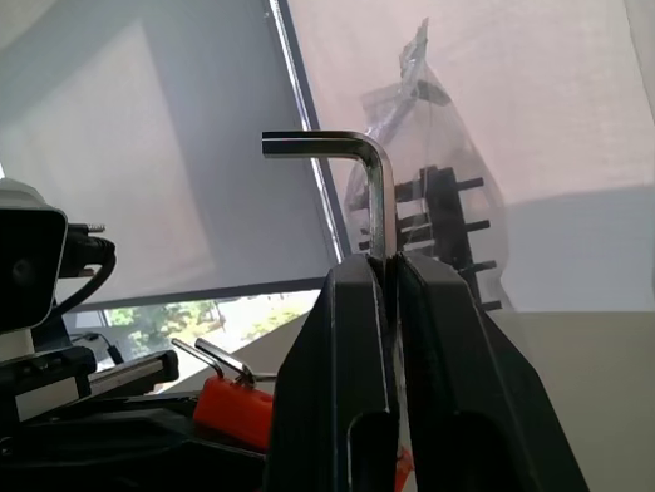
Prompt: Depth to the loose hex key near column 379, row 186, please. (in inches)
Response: 4.1 inches

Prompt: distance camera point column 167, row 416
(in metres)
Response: 0.111 metres

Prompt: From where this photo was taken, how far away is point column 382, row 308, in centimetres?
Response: 7.8 centimetres

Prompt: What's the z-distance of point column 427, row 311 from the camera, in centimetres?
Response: 7.2 centimetres

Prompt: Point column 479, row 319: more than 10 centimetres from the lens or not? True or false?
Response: False

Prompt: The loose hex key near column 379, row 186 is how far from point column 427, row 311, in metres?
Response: 0.039 metres

